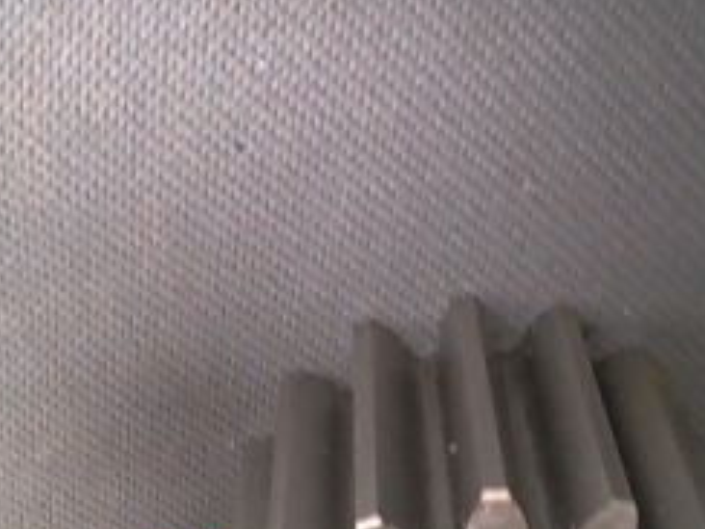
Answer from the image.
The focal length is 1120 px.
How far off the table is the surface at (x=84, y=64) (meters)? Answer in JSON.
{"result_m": 0.00}

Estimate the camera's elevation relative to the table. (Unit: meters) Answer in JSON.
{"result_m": 0.08}

